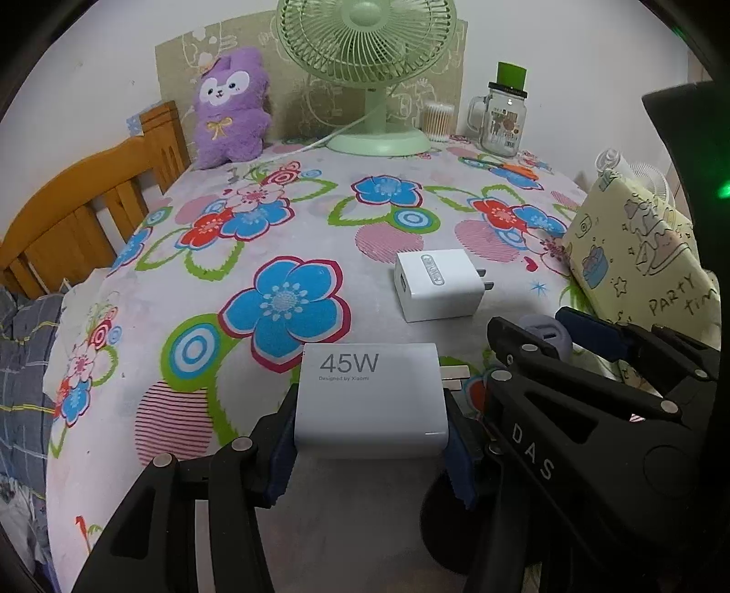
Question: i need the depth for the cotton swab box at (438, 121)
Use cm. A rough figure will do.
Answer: 41

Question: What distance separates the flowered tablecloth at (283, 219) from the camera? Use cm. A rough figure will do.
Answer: 24

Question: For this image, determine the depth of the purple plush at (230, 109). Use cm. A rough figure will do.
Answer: 30

